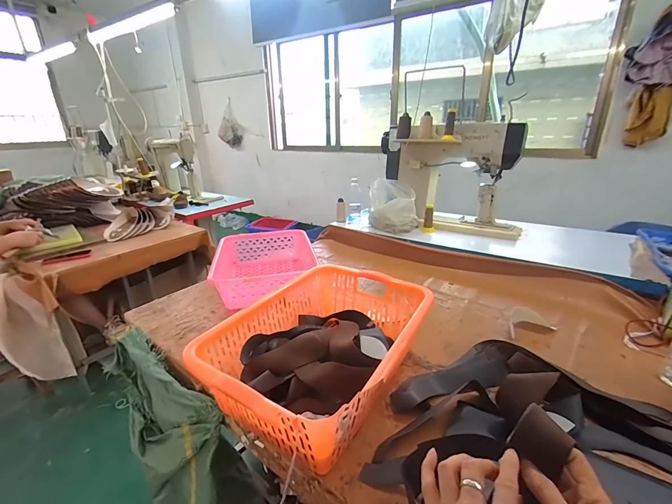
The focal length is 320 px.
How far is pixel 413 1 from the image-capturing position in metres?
2.11

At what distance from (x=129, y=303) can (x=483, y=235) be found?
1.71 m

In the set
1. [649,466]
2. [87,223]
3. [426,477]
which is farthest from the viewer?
[87,223]

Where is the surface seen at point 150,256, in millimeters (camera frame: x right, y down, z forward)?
(-857, 24, 1478)

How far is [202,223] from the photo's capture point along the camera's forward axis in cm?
208.5

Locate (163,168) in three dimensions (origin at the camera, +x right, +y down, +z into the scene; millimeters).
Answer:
(-1227, -596, 2278)

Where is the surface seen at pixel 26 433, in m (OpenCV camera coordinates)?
(-1.350, 0.794, 1.394)

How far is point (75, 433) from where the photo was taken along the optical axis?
4.493 ft

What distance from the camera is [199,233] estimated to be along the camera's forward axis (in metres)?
1.67

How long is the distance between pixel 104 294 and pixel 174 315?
3.033 feet

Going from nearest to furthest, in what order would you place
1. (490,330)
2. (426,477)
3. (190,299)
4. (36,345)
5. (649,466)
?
1. (426,477)
2. (649,466)
3. (490,330)
4. (190,299)
5. (36,345)

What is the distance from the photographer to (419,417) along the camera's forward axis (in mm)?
588

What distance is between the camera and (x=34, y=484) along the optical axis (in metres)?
1.18

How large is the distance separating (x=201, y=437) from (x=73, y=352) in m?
1.26

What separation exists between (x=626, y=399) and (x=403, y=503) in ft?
1.61

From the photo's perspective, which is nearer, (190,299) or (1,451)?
(190,299)

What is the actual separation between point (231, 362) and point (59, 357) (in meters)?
1.37

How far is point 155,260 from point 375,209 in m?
1.05

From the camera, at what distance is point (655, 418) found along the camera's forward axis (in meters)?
0.56

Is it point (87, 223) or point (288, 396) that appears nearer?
point (288, 396)

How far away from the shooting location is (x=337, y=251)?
1472mm

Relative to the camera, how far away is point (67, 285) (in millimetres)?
1263
